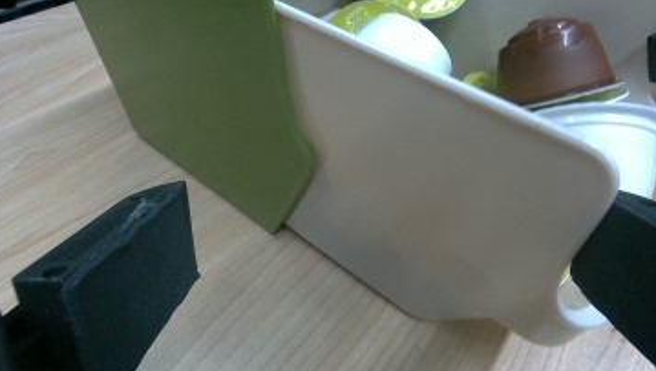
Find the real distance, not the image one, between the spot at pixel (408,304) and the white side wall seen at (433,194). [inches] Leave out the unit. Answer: 3.0
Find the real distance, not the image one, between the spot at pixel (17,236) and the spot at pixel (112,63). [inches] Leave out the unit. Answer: 3.8
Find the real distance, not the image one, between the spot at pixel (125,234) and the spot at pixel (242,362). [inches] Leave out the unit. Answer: 4.3
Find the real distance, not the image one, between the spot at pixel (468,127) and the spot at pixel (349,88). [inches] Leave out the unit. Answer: 1.2
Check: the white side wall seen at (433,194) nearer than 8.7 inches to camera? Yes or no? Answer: yes
